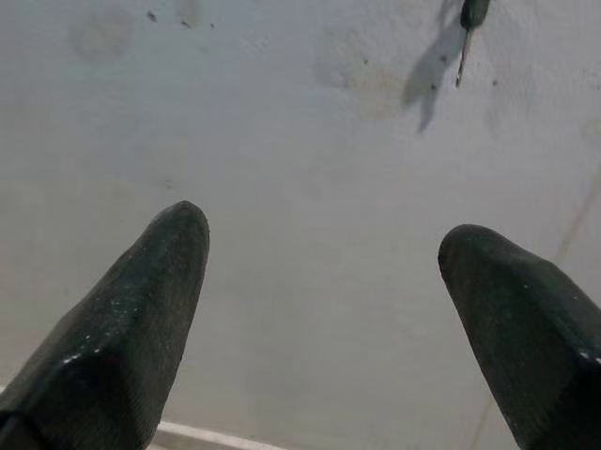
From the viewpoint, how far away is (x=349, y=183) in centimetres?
42.7

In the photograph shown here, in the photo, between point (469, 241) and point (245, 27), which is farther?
point (245, 27)

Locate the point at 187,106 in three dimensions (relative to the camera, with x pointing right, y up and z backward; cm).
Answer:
(-12.8, 12.9, -42.8)

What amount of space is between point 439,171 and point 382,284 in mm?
161

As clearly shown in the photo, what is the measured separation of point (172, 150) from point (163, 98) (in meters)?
0.060

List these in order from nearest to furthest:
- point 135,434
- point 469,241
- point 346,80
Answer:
point 135,434 < point 469,241 < point 346,80

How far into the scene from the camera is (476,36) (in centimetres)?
33.5

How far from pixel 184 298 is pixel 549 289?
71 mm

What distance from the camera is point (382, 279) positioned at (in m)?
0.475

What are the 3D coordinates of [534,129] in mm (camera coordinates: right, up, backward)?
(223, 87, -359)

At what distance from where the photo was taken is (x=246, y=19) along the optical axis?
372mm

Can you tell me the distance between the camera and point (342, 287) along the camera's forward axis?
497mm

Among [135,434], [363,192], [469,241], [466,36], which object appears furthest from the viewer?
[363,192]

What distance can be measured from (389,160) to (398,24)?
130 millimetres

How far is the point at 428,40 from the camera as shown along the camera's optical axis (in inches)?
13.61

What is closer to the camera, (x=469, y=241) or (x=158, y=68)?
(x=469, y=241)

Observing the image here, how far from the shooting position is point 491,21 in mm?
327

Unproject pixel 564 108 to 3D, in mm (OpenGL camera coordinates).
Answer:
(242, 103, -346)

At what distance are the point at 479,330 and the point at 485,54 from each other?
336 millimetres

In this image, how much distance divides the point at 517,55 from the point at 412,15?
3.93 inches

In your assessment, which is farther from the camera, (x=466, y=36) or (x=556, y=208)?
(x=556, y=208)

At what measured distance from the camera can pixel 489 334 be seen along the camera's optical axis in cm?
7.9

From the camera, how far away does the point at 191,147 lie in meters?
0.450
